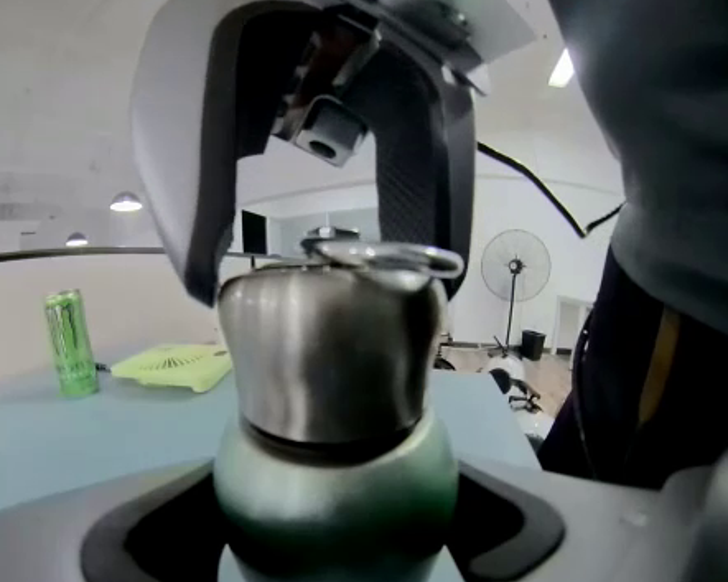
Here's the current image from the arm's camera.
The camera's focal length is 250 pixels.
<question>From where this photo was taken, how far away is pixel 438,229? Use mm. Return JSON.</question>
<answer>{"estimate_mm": 75}</answer>
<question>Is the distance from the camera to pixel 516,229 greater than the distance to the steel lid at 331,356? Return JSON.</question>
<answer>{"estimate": true}</answer>
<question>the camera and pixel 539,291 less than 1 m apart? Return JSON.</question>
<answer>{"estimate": false}</answer>
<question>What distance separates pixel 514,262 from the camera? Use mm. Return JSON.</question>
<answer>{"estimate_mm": 2681}</answer>
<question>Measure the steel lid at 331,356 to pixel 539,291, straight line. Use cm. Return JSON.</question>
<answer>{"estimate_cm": 326}</answer>
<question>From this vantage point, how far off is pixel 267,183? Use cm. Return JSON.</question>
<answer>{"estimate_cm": 357}</answer>
